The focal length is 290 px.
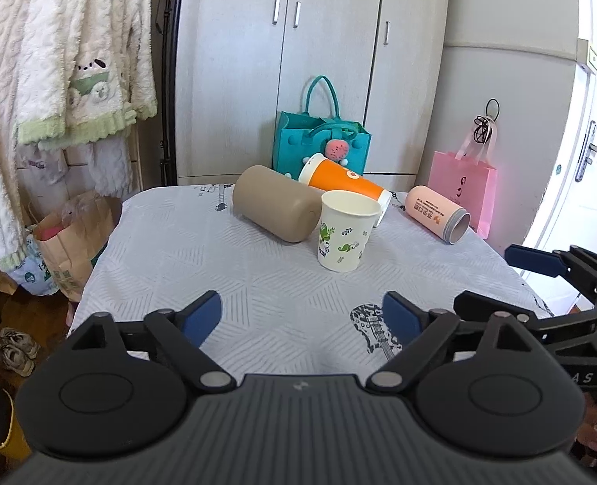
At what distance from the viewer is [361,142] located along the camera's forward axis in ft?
2.841

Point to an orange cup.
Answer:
(344, 183)

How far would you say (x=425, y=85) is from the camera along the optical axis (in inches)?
40.70

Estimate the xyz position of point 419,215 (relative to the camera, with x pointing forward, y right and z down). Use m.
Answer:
(0.461, 0.204, -0.044)

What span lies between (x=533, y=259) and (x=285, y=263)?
0.866 ft

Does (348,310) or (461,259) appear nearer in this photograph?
(348,310)

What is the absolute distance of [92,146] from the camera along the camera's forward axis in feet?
2.464

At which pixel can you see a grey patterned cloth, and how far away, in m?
(217, 259), 0.337 m

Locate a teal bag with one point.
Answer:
(321, 146)

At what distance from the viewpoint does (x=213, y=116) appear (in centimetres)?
88.6

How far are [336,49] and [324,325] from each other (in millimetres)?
964

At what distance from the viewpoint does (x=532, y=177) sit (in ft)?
2.241

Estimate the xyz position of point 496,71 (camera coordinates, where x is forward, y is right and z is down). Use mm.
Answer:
(743, 724, -608)

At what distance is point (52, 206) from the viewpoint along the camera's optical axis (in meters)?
0.958

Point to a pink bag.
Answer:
(463, 189)

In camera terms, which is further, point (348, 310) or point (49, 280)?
point (49, 280)

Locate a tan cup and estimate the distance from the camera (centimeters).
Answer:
(274, 207), 35.6 centimeters

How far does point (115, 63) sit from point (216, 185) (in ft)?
1.436

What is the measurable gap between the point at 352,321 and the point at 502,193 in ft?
2.859

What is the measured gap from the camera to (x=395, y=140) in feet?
3.775

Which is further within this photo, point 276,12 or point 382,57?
point 382,57

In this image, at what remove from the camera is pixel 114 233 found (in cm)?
34.4

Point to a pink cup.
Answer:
(438,218)
